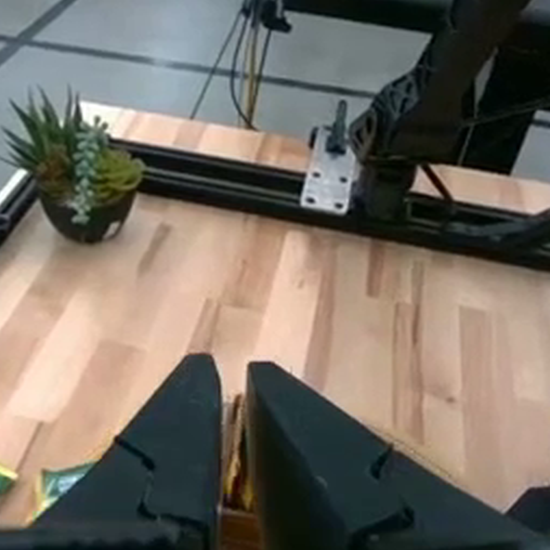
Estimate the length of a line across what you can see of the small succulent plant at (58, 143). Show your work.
Real size ≈ 13.9 cm
Endpoints: (14, 102), (117, 198)
Size in the image = √((117 - 14)² + (198 - 102)²) = 141 px
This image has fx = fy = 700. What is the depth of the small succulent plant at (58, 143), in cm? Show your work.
Depth = focal length × real size / size in the image = 700 × 13.9 / 141 = 69.0 cm
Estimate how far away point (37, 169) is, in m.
0.673
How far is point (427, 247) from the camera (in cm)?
73.4
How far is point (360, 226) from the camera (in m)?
0.744
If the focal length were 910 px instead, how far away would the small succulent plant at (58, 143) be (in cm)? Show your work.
Depth = focal length × real size / size in the image = 910 × 13.9 / 141 = 89.7 cm
